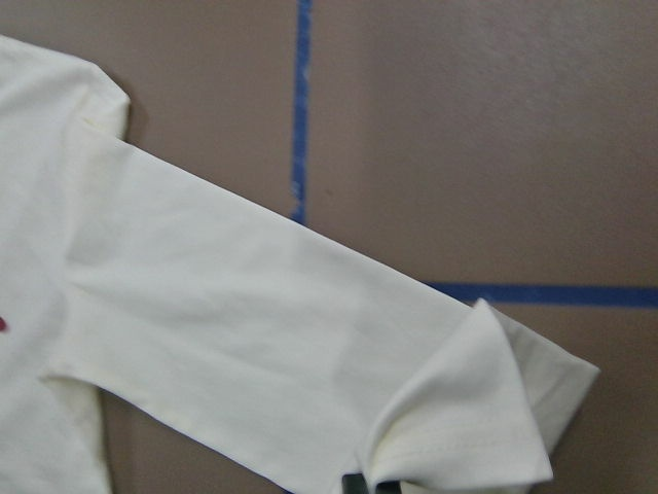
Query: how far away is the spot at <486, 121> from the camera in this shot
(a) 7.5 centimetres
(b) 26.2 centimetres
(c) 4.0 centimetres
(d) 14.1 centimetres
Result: b
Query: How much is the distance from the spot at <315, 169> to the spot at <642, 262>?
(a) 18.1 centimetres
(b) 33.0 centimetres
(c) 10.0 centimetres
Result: a
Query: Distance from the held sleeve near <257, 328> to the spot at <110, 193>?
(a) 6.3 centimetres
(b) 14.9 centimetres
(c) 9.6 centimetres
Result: b
